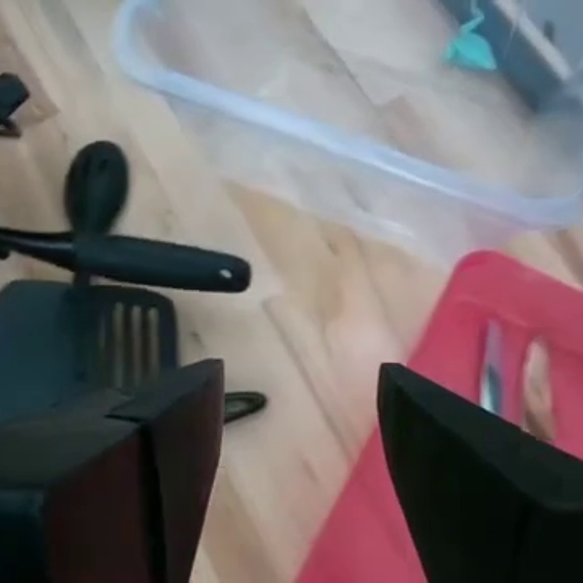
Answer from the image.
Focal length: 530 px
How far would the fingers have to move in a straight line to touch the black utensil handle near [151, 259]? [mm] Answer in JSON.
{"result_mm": 212}
